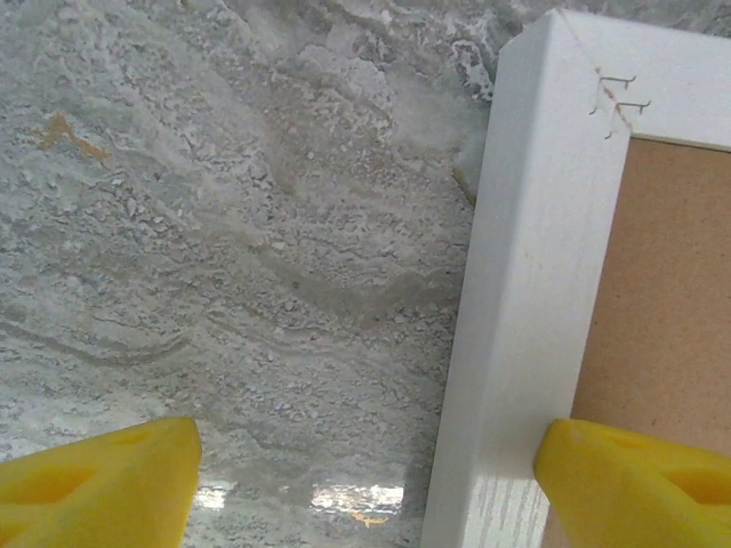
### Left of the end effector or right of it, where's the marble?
left

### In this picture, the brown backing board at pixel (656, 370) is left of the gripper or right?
right

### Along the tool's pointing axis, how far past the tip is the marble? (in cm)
2.9

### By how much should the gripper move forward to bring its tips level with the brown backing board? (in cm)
1.1

